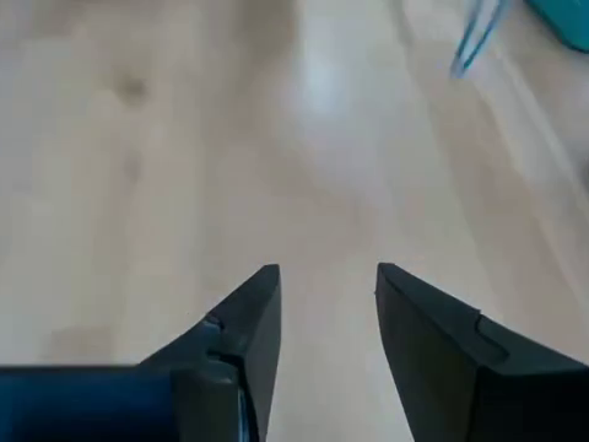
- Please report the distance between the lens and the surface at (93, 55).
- Its depth is about 394 mm.
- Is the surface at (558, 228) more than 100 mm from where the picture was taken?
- yes
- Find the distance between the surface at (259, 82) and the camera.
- About 364 mm from the camera.
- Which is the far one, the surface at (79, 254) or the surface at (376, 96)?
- My answer is the surface at (376, 96).
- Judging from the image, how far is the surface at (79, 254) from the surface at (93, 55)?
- Looks like 229 mm.
